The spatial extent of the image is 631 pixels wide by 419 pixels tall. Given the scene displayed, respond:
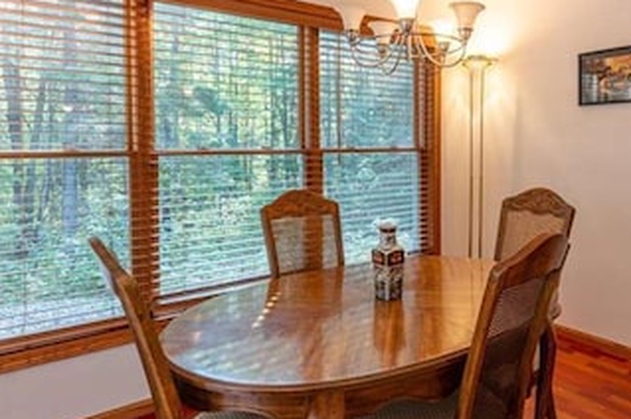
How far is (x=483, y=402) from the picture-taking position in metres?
1.78

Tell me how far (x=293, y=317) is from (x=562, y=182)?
2.36 m

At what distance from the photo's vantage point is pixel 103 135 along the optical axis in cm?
276

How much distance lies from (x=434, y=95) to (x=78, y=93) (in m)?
2.34

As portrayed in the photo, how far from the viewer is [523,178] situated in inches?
146

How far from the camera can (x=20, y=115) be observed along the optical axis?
2587mm

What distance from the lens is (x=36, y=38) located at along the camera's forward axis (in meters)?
2.57

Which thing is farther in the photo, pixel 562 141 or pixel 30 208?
pixel 562 141

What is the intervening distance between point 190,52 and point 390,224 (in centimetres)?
159

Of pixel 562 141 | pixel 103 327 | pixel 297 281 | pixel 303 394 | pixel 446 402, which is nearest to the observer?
pixel 303 394

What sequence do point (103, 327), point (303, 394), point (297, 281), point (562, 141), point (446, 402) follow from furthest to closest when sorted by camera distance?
point (562, 141) > point (103, 327) > point (297, 281) > point (446, 402) > point (303, 394)

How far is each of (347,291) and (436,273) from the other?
443 millimetres

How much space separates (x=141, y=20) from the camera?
276cm

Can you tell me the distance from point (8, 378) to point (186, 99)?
146cm

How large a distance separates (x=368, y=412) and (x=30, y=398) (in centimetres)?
184

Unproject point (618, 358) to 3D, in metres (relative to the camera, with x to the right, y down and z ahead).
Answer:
(1.87, 0.92, 3.14)

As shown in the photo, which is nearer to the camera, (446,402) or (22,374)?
(446,402)

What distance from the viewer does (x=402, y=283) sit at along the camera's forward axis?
217 centimetres

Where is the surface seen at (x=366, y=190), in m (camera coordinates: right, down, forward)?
(0.38, -0.14, 3.69)

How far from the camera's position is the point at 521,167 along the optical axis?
370 cm

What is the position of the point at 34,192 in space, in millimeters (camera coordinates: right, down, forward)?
(-1215, -96, 2658)

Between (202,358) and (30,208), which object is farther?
(30,208)

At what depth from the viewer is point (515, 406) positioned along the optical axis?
1.70 m
